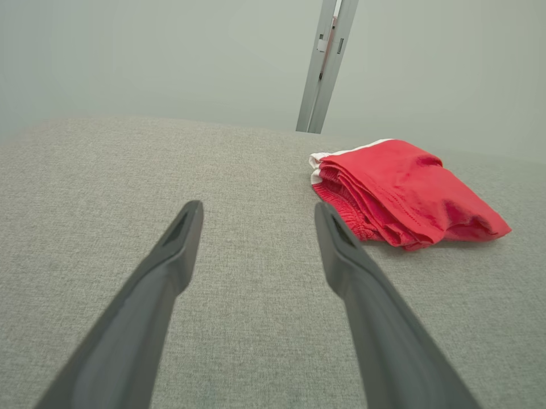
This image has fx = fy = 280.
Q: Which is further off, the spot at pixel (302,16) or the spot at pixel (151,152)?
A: the spot at pixel (302,16)
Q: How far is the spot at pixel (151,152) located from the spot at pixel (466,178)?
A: about 44.4 cm
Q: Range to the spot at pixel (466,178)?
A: about 41.8 cm
